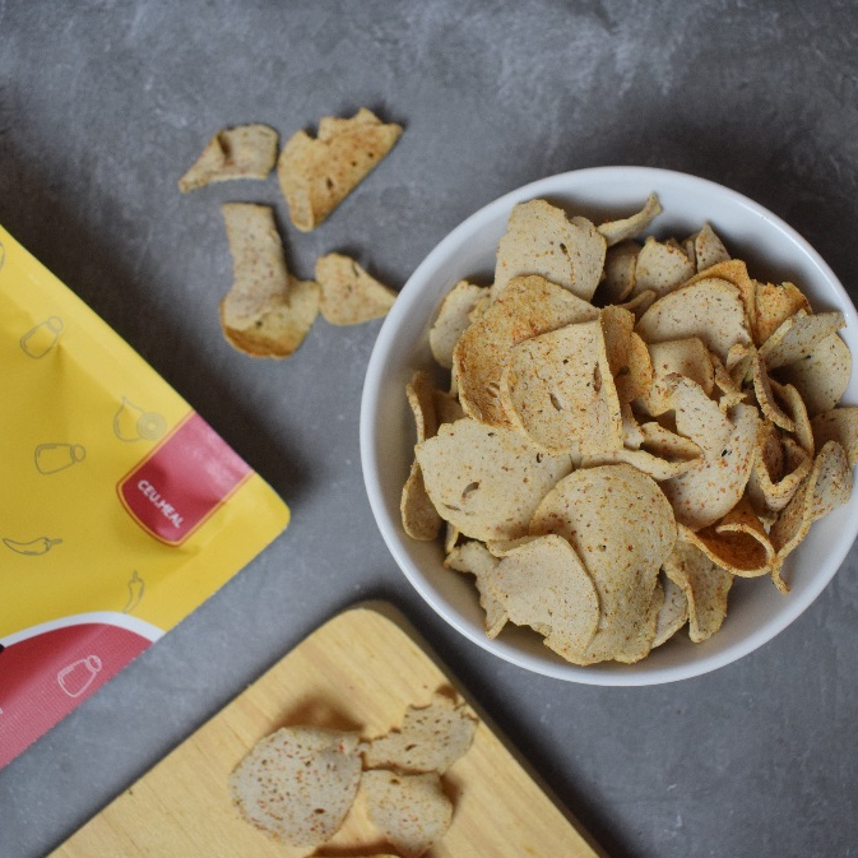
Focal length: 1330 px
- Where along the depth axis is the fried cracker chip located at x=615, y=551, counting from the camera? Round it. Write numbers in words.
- Thirty-eight centimetres.
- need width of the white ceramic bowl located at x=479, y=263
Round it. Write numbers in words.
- Fifteen centimetres.
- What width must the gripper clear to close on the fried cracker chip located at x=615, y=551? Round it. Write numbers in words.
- Four centimetres.
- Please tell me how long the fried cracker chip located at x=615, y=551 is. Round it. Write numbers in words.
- Six centimetres.
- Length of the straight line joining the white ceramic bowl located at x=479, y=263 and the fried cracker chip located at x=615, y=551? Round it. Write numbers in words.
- Ten centimetres.
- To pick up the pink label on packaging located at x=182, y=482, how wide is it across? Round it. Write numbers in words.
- Three centimetres.
